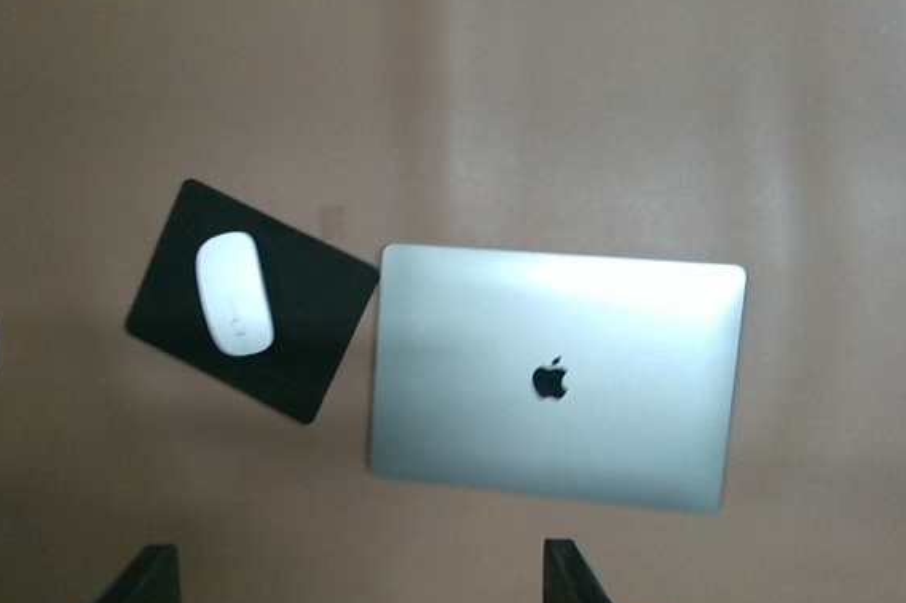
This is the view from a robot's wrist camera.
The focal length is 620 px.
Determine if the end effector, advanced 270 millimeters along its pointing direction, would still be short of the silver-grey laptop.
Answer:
yes
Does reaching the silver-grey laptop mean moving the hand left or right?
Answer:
right
